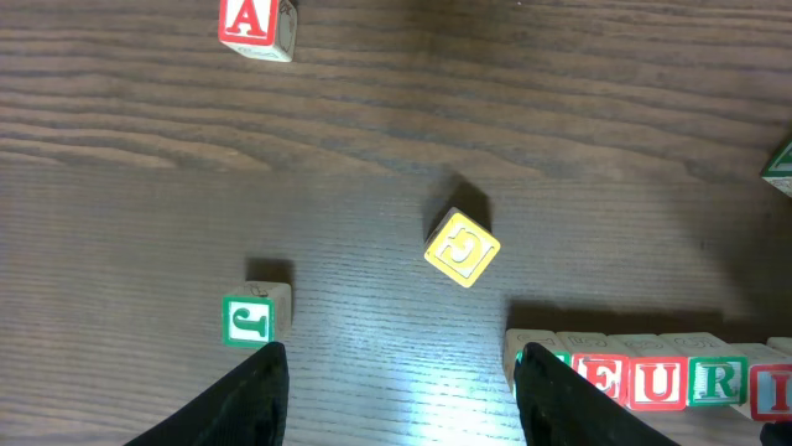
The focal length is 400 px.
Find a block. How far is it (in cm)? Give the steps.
Location: (463, 247)
Opposite edges: (436, 230), (485, 266)
Apparent size = √((485 - 436)² + (266 - 230)²) = 61 px
Real size ≈ 3.3 cm
Depth = focal length × real size / apparent size = 400 × 3.3 / 61 = 21.6 cm
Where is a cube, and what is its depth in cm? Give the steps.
Location: (256, 26)
Opposite edges: (218, 30), (295, 30)
Apparent size = 295 - 218 = 77 px
Real size ≈ 4.0 cm
Depth = focal length × real size / apparent size = 400 × 4.0 / 77 = 20.8 cm
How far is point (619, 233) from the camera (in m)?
0.23
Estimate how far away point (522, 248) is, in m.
0.24
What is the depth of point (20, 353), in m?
0.27
